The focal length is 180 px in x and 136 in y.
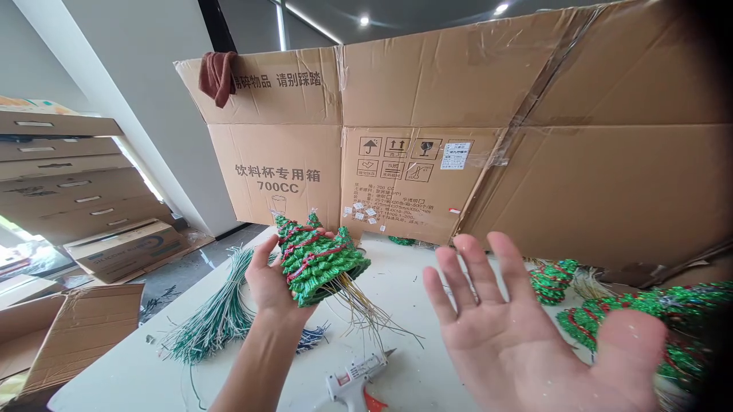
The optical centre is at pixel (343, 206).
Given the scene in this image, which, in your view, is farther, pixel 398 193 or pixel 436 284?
pixel 398 193

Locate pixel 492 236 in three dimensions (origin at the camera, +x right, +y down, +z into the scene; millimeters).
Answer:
(141, 38, 172)

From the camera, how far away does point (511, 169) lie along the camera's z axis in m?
0.433

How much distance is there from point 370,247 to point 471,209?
1.170ft

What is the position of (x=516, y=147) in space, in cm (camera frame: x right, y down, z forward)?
(37.9, -17.2, 40.0)

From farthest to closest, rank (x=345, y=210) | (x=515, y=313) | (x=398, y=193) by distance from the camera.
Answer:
1. (x=345, y=210)
2. (x=398, y=193)
3. (x=515, y=313)

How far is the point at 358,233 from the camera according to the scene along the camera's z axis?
686 mm

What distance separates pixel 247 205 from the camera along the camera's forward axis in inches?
29.88

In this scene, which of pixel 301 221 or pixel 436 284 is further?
pixel 301 221

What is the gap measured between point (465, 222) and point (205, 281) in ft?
2.581

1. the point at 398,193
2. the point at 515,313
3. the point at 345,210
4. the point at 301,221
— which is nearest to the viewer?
the point at 515,313

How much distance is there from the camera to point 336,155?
1.806 ft

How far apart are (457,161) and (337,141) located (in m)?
0.326

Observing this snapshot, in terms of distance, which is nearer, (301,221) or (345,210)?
(345,210)

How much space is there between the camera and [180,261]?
1.552 metres

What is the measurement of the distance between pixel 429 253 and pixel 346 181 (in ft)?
1.486

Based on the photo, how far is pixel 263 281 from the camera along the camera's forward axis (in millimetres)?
209

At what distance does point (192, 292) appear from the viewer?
47.8 cm

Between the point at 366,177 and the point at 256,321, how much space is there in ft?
1.590

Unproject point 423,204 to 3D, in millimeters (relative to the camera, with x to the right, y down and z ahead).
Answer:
(236, -7, 540)

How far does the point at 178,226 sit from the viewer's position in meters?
1.791

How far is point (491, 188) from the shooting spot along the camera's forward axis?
1.545 ft

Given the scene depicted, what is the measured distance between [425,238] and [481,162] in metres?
0.334
